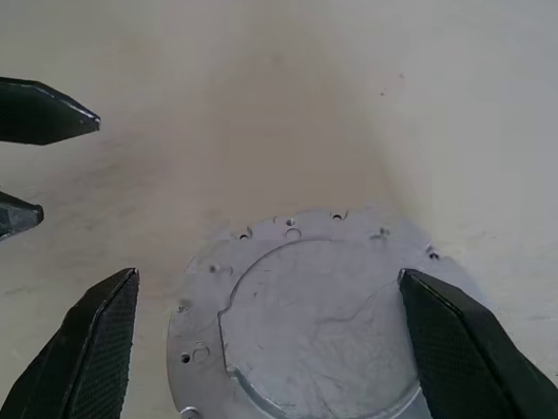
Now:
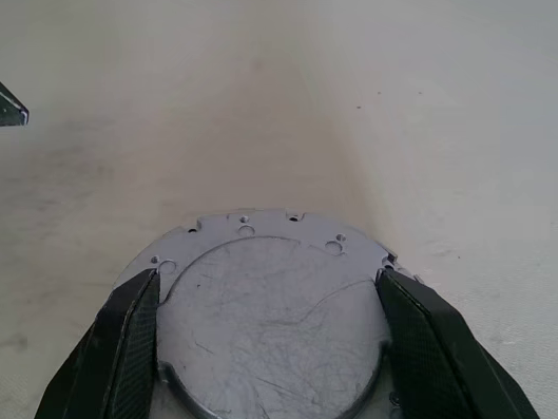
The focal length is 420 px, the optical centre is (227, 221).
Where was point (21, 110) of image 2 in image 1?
moved
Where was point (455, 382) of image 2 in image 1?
on the gripper
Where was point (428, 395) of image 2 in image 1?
on the gripper
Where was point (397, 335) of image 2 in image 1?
on the gripper
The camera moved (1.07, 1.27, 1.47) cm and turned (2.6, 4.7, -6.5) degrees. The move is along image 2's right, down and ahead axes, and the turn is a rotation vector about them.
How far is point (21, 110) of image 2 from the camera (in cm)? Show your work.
Same point in image 1: it moved, so can't triangulate
Estimated depth ≈ 13.5 cm
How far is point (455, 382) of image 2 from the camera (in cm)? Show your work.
Same point in image 1: it moves with the camera, so can't triangulate
Estimated depth ≈ 6.7 cm
